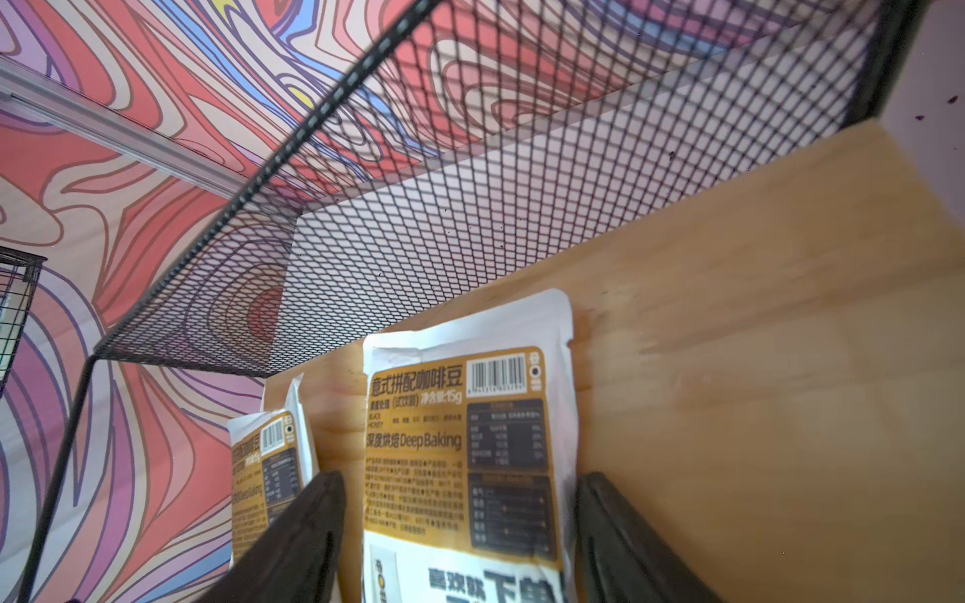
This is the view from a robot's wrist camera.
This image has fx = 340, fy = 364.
Prompt: In the end effector's frame, what displacement reaches the wooden stand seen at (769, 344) in centimetres?
Response: Right: 7.5 cm / up: 4.1 cm / forward: 0.9 cm.

